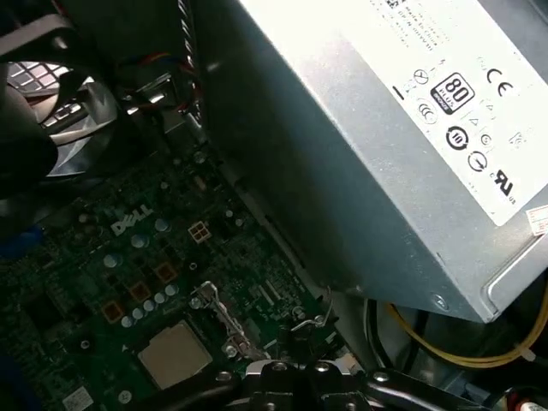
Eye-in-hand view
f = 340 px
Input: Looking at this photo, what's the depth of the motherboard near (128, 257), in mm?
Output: 207 millimeters, roughly.
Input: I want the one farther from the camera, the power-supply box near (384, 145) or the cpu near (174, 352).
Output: I'd go with the cpu.
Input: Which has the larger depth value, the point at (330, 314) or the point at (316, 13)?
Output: The point at (330, 314) is more distant.
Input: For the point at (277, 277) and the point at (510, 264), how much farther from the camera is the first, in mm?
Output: The point at (277, 277) sits 132 millimeters further back.
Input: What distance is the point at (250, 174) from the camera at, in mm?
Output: The camera is 206 millimeters from the point at (250, 174).
